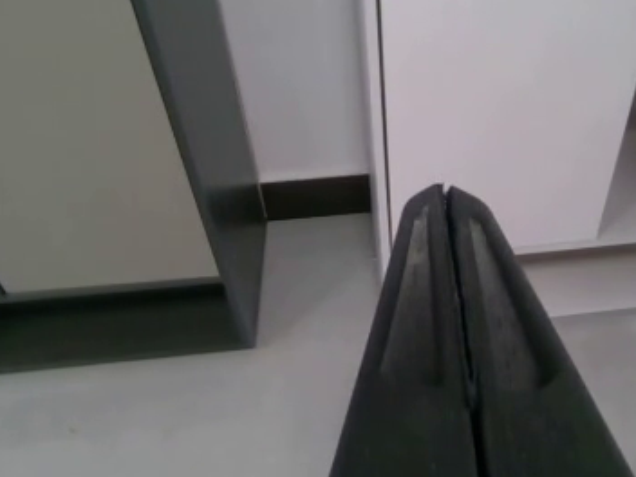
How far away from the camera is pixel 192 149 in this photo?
26.01 inches

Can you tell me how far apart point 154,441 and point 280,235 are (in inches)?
15.98

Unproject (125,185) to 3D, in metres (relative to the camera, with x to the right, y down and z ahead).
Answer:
(-0.210, -0.059, 0.685)

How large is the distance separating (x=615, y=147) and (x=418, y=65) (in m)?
0.273

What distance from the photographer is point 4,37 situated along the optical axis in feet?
1.866

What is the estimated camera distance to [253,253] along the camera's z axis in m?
0.956

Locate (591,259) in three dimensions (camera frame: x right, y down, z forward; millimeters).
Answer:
(447, 35, 906)

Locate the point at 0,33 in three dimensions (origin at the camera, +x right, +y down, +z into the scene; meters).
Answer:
(-0.283, -0.185, 0.566)

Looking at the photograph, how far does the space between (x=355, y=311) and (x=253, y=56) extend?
0.428 m

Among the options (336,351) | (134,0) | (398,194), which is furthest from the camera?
(336,351)

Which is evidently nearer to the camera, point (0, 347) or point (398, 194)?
point (398, 194)

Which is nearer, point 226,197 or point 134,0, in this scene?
point 134,0

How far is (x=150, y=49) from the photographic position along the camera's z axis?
0.578 metres

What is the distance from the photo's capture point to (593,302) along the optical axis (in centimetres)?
87.4

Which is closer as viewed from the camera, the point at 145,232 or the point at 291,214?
the point at 145,232

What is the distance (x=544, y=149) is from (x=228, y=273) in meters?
0.430

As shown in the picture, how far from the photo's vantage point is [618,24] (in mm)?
563

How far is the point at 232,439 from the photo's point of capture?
0.814 meters

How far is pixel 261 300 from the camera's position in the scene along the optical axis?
0.983 metres

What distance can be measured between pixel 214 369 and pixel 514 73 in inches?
23.36

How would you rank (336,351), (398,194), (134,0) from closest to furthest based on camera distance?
(134,0)
(398,194)
(336,351)

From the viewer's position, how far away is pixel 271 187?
107.5 centimetres

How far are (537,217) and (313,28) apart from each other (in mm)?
435
